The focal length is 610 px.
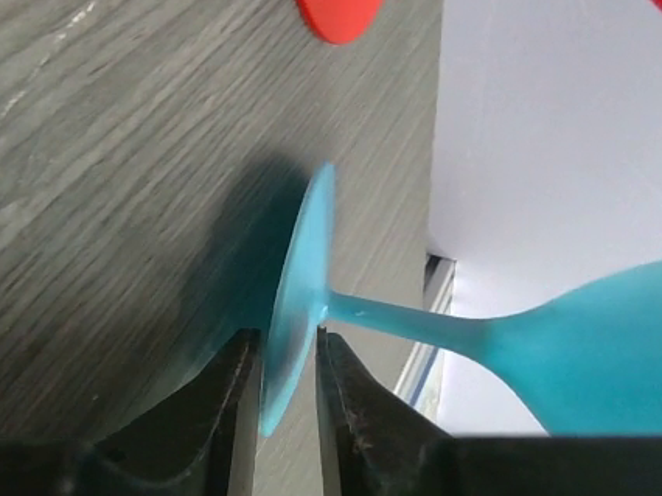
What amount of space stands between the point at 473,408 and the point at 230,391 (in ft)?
1.772

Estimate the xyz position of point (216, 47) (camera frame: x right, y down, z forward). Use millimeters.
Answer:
(-23, -40, 121)

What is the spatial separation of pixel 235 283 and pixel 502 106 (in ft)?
0.821

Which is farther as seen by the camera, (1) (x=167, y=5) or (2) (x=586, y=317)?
(2) (x=586, y=317)

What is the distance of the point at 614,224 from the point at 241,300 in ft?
0.977

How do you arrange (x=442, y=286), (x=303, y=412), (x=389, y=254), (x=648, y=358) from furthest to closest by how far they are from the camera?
(x=442, y=286)
(x=389, y=254)
(x=303, y=412)
(x=648, y=358)

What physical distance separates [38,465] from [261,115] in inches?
4.71

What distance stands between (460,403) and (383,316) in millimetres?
468

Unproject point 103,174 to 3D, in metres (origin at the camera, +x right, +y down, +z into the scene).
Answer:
(-0.038, -0.012, 0.101)

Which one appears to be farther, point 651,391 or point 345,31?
point 345,31

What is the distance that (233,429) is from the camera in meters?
0.093

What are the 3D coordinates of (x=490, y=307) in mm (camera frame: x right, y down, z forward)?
(125, 47, 487)

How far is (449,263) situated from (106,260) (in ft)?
1.256

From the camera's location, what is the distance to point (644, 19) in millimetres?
293

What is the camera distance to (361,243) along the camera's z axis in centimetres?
24.4

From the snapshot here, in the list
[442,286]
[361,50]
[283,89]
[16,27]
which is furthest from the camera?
[442,286]

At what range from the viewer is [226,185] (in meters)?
0.138

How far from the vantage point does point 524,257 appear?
17.09 inches

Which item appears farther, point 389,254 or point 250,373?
point 389,254

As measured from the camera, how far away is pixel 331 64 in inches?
6.82

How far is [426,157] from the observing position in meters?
0.304

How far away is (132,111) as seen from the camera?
104mm

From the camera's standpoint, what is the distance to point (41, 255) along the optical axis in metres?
0.092
